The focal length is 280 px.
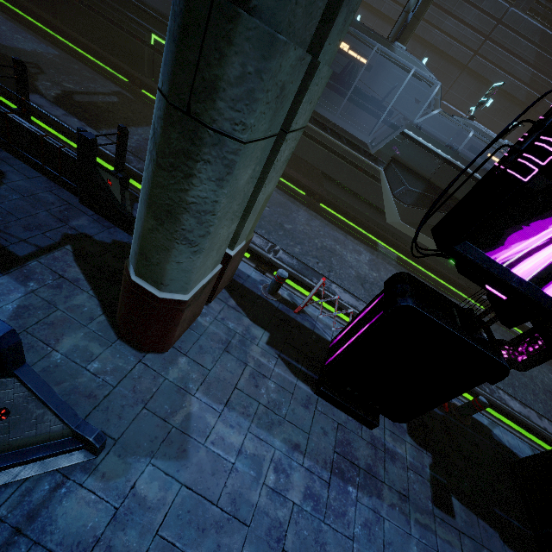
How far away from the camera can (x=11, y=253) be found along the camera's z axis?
3.83 m

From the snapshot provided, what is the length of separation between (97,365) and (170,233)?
6.81 ft

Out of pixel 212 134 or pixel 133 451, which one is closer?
pixel 212 134

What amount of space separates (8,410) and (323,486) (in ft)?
11.4

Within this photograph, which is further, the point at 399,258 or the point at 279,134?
the point at 399,258

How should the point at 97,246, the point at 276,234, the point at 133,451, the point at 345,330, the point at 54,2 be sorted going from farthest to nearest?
the point at 54,2, the point at 276,234, the point at 97,246, the point at 345,330, the point at 133,451

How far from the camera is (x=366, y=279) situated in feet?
33.7

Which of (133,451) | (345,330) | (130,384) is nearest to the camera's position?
(133,451)

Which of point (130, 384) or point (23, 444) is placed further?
point (130, 384)

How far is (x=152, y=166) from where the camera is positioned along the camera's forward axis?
2256 mm

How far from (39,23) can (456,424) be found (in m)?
22.4

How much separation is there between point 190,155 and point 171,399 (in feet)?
9.42

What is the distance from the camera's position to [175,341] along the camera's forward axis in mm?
3814

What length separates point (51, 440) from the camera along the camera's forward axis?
2.53 metres

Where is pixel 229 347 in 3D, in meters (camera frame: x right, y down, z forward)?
(-0.72, 1.12, 4.33)

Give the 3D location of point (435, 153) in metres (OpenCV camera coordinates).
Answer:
(5.63, -4.32, 9.77)

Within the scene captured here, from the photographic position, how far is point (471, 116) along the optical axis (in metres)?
13.4

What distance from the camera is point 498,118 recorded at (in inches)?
862

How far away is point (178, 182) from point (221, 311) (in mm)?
2900

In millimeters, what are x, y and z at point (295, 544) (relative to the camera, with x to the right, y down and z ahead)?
(209, 2892, 2971)

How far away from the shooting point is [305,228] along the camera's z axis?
1102cm

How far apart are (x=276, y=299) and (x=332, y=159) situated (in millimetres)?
7769

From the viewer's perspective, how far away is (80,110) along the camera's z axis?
963 cm
